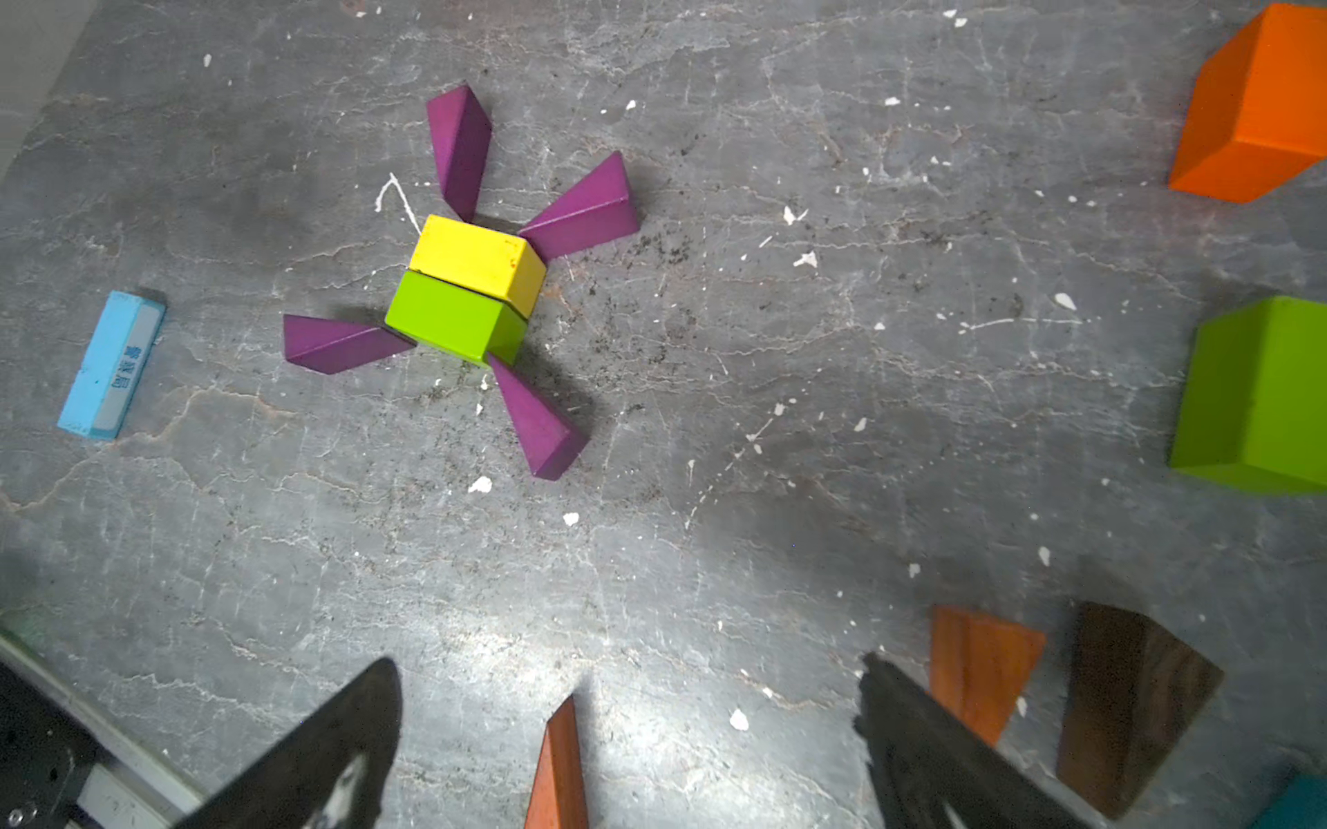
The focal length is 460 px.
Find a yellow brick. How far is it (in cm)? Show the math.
Position in the image: (486, 260)
Endpoints: (421, 234), (541, 286)
Size in pixels = √((541 - 421)² + (286 - 234)²) = 131 px
Actual size ≈ 6.5 cm
Depth = focal length × actual size / size in pixels = 460 × 6.5 / 131 = 22.8 cm
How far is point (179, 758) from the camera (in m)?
0.247
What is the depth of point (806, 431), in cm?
21.8
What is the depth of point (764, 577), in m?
0.211
